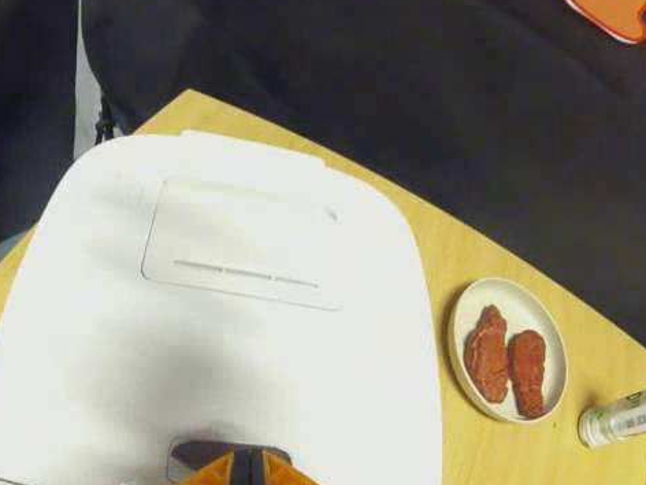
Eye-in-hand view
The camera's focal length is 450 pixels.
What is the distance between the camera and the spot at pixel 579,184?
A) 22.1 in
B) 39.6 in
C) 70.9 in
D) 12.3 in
A) 22.1 in
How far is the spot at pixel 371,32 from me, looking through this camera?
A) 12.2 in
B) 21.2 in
B) 21.2 in
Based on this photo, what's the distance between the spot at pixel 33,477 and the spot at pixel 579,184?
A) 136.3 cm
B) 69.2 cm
B) 69.2 cm
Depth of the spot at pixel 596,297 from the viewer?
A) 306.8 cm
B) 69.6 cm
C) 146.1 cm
B) 69.6 cm
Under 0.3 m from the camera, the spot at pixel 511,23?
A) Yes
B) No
B) No
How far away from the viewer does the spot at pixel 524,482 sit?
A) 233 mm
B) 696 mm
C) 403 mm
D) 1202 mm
C) 403 mm
